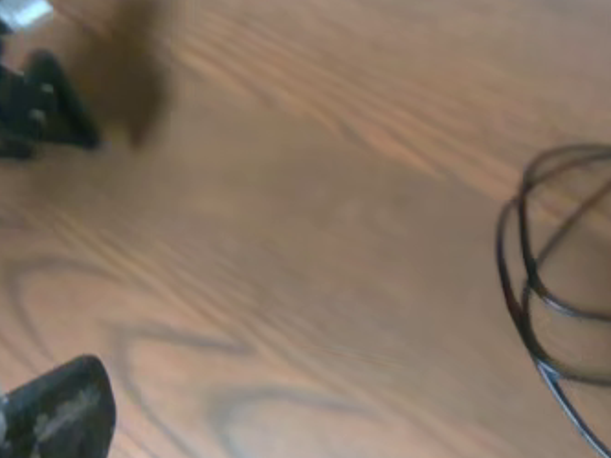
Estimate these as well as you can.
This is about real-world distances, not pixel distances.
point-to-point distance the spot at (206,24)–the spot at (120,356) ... 312 mm
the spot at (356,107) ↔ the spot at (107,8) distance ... 290 mm
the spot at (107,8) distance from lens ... 617 mm
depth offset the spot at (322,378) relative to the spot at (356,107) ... -87 mm
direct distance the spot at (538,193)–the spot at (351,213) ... 142 mm
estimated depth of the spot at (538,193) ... 425 mm
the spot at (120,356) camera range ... 455 mm
